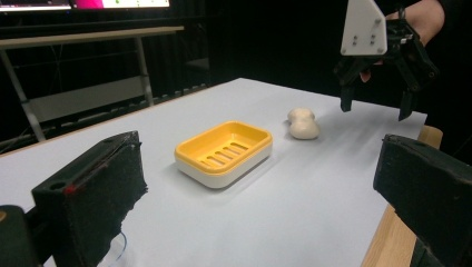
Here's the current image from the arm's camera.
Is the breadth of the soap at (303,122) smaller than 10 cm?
yes
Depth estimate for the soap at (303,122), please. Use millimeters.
~415 mm
